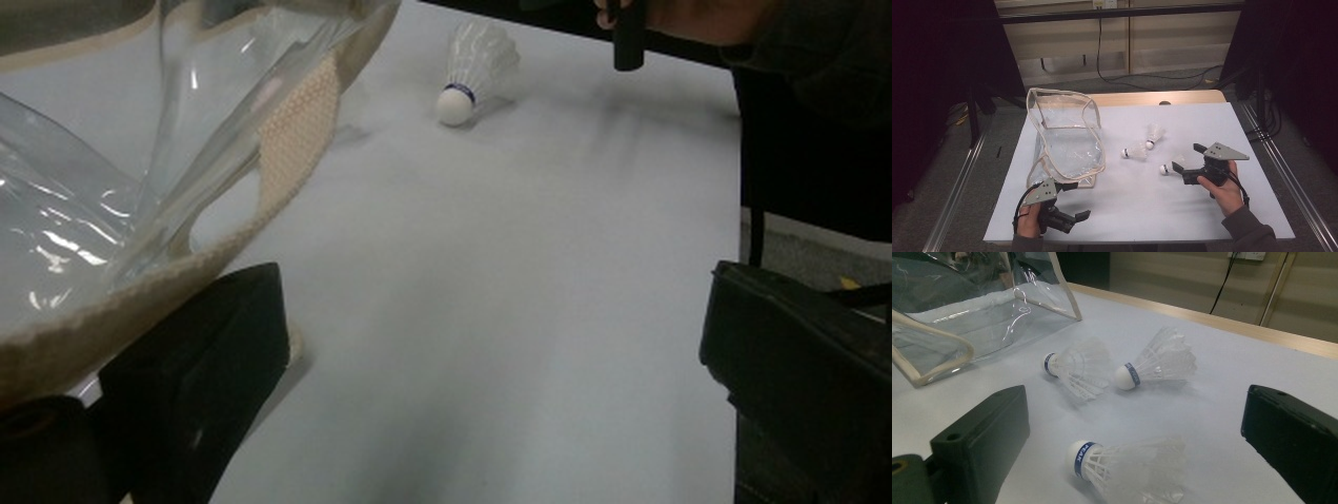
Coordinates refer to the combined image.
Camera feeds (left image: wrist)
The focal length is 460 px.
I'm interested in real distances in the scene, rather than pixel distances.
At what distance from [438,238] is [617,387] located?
0.359 feet

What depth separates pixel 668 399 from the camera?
177 mm

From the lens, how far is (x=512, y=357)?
18.5cm

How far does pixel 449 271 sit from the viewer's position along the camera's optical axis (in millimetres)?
218

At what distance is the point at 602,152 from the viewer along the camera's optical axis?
326mm

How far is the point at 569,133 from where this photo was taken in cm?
34.1

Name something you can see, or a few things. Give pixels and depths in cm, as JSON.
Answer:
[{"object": "shuttlecock", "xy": [476, 65], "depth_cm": 33.3}]

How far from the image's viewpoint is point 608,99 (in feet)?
1.310

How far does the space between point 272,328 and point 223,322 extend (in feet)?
0.046

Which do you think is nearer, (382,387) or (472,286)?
(382,387)

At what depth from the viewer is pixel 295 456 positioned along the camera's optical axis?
0.480ft

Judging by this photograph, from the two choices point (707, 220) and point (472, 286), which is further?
point (707, 220)

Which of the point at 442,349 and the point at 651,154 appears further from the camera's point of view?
the point at 651,154

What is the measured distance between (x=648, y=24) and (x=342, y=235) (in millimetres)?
282

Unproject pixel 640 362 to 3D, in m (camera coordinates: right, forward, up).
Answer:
(0.081, 0.189, -0.046)

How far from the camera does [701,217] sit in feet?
0.903

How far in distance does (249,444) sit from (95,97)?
0.300 meters

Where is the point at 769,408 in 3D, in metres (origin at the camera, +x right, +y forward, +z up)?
(0.054, 0.076, -0.026)
